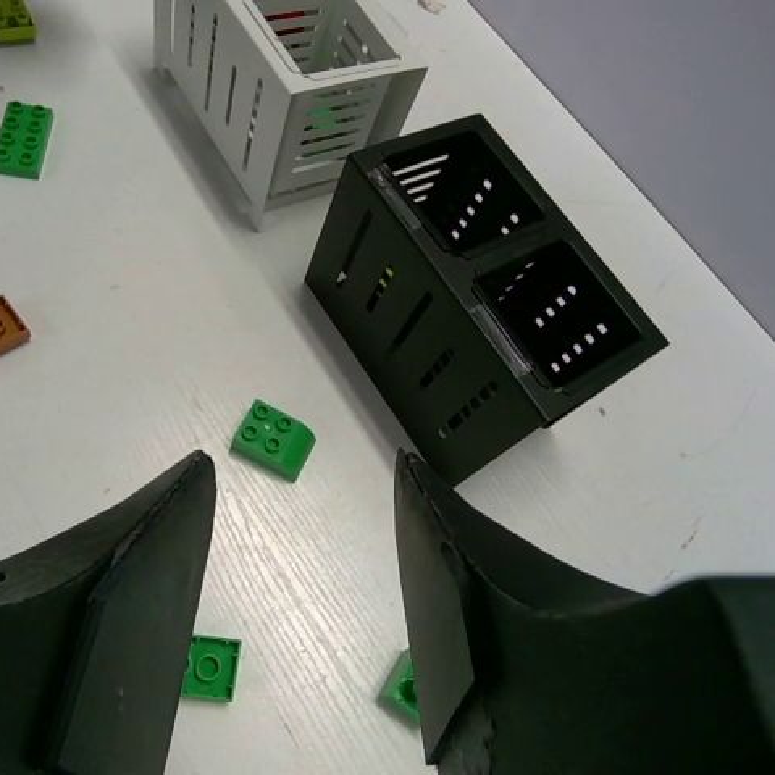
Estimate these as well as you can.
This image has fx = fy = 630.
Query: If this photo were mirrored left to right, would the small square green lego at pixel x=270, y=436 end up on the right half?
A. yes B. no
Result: A
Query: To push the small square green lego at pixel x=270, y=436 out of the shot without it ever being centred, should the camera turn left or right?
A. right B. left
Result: A
